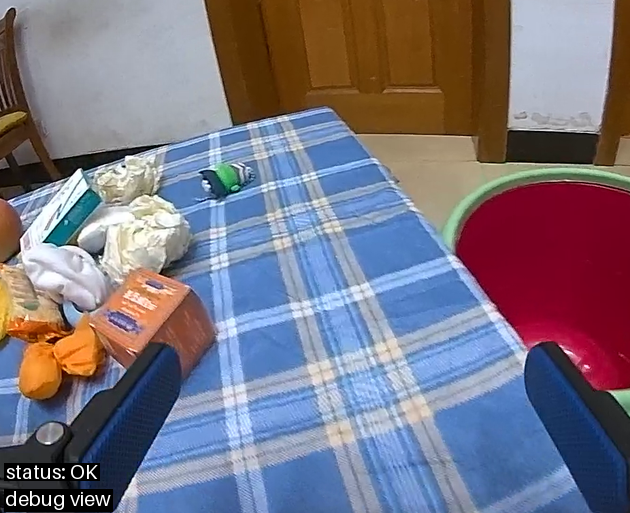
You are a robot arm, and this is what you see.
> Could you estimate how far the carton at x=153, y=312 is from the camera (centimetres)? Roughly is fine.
Close to 20 centimetres.
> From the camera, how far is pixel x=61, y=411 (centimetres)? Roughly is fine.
21 centimetres or so.
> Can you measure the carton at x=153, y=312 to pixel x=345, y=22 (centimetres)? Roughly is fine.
Close to 145 centimetres.
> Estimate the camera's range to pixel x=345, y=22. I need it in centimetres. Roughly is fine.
Estimated at 135 centimetres.
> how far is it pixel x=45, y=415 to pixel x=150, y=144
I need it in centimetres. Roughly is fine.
approx 160 centimetres
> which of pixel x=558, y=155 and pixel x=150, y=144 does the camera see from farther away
Pixel x=150, y=144 is further.
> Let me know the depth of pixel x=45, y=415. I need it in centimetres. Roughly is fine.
Maybe 21 centimetres.
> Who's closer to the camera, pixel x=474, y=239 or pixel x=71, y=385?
Pixel x=71, y=385 sits closer.
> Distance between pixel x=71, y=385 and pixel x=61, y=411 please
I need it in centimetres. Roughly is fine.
Roughly 2 centimetres in a straight line.
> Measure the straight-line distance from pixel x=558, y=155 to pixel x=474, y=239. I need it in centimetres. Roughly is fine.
approx 121 centimetres
